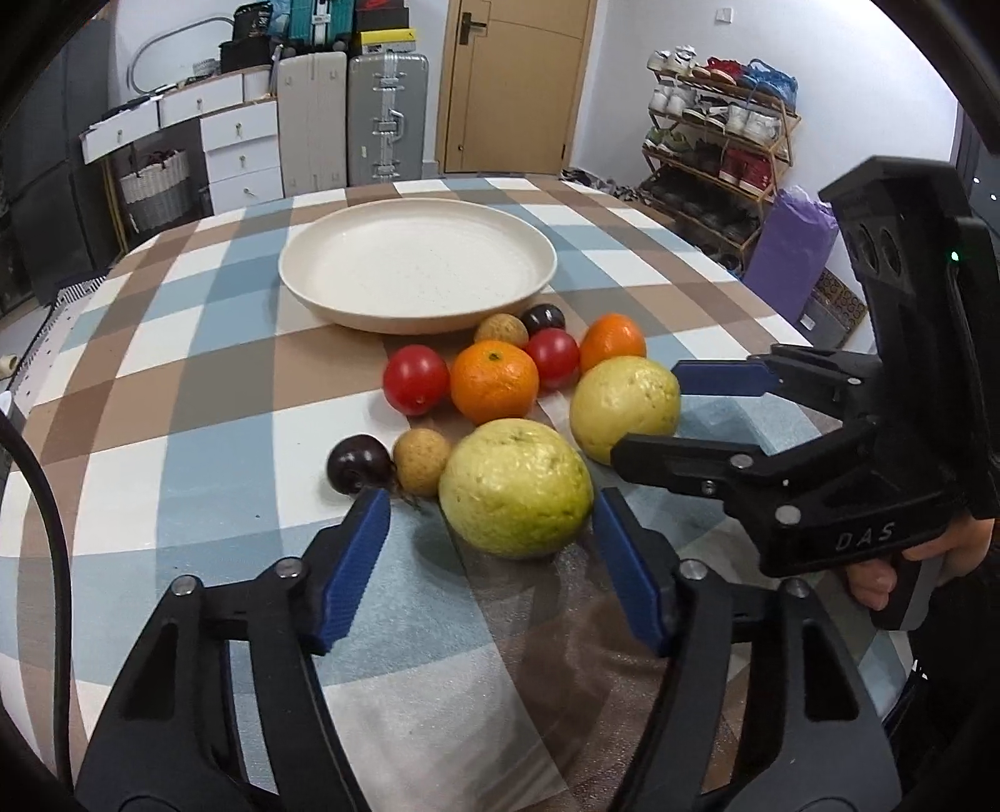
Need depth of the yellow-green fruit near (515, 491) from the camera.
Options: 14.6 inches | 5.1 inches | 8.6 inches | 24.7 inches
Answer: 5.1 inches
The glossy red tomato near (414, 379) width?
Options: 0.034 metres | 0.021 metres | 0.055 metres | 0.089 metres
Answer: 0.034 metres
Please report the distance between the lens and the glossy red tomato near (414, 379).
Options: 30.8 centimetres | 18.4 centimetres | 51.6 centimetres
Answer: 18.4 centimetres
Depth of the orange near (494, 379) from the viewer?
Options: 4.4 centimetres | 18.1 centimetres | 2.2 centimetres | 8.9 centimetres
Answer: 18.1 centimetres
